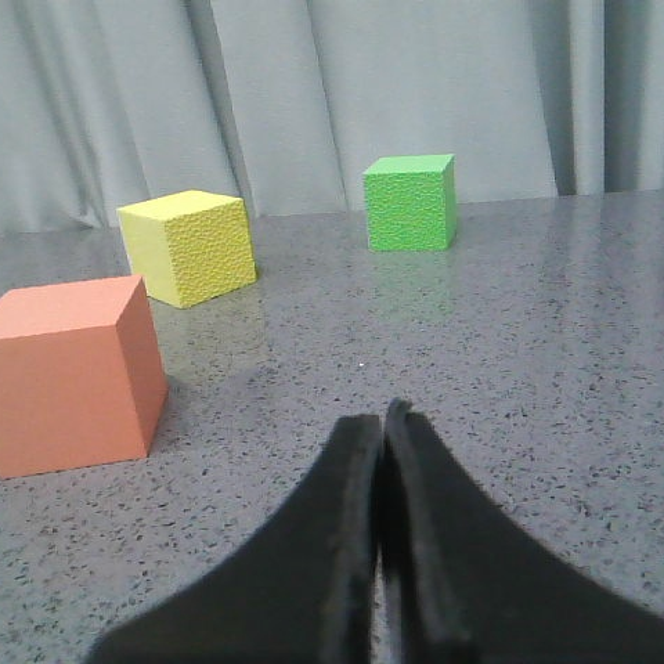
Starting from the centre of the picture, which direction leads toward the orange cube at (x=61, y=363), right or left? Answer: left
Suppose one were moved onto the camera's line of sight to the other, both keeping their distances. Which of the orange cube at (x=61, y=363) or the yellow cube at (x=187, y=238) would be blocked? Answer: the yellow cube
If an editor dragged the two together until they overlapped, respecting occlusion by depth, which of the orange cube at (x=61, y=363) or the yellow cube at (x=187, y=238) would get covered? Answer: the yellow cube
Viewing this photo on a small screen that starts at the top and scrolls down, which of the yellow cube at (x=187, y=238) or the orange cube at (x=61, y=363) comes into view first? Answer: the yellow cube
